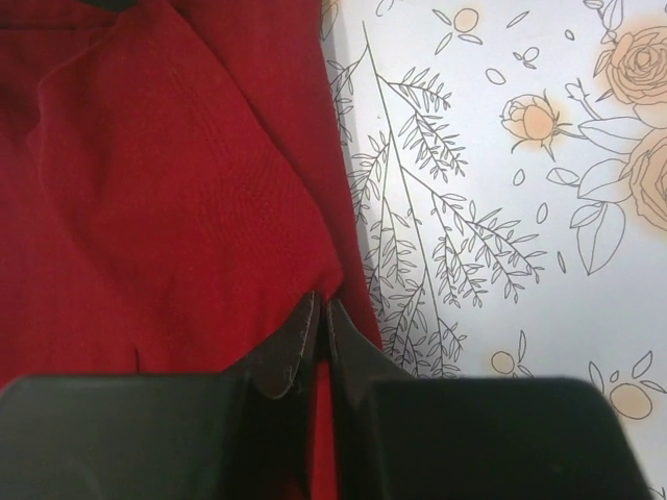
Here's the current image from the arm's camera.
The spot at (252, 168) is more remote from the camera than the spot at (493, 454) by 0.13 m.
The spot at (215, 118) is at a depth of 0.17 m.
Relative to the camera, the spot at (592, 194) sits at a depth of 0.14 m.
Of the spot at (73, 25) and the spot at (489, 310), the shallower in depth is the spot at (489, 310).
